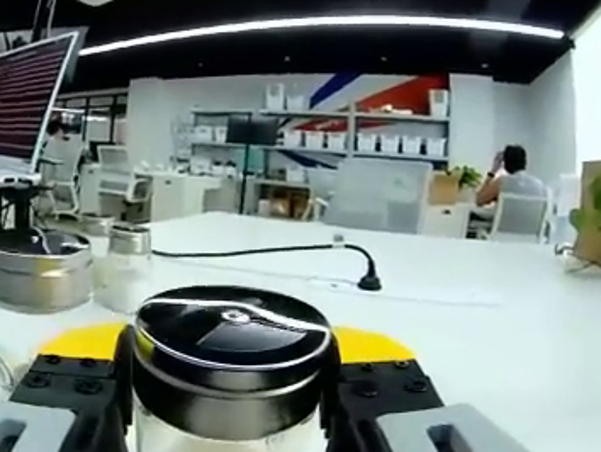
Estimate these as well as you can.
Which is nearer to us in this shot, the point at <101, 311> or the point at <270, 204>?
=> The point at <101, 311> is in front.
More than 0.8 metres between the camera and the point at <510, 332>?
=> No.
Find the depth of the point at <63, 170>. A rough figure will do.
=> Looks like 2.2 metres.
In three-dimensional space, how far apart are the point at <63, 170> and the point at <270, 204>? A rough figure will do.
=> Around 3.4 metres, point to point.
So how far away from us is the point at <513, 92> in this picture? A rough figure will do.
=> Its depth is about 4.4 metres.
